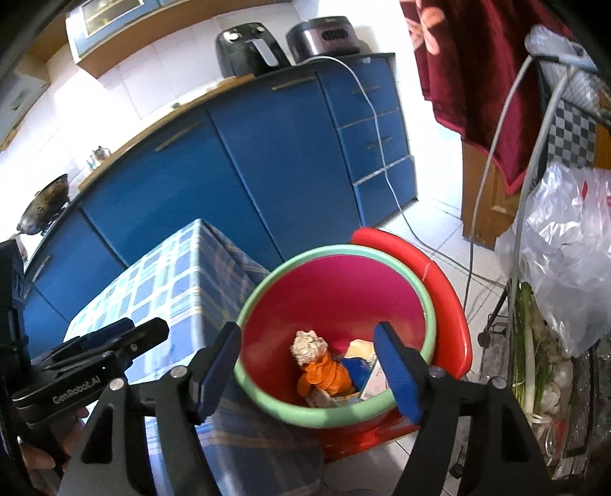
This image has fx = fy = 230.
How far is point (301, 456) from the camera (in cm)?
22.1
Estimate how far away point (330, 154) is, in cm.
76.5
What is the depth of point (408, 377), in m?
0.07
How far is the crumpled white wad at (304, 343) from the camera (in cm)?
39.9
